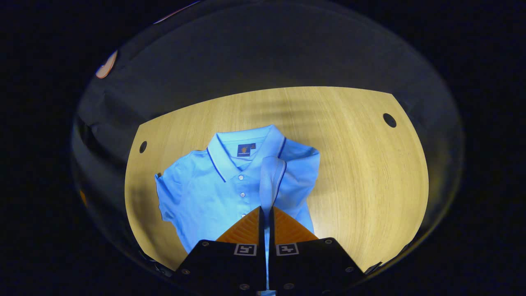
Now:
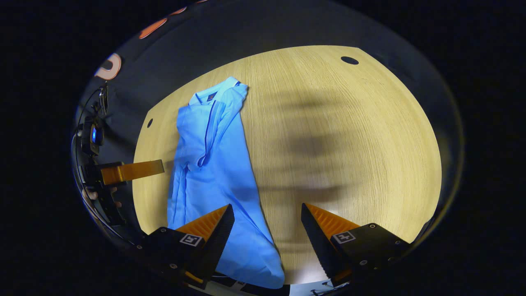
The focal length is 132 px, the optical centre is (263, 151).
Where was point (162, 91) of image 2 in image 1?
[161, 107]
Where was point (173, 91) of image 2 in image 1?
[174, 109]
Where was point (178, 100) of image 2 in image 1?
[186, 130]
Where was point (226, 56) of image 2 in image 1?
[257, 82]
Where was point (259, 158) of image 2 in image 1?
hidden
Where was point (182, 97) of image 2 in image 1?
[191, 128]
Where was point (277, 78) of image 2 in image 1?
[330, 145]
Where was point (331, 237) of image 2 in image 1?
on the gripper
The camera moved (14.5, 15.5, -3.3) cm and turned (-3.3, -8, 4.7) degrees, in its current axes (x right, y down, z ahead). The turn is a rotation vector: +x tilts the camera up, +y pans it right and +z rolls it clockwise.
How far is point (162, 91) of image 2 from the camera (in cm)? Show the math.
Match in image 1: (161, 107)
Lens distortion: too large to triangulate
Depth by eye ≈ 43.6 cm
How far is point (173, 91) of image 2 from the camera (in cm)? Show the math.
Match in image 1: (174, 109)
Lens distortion: too large to triangulate
Depth by eye ≈ 47.0 cm
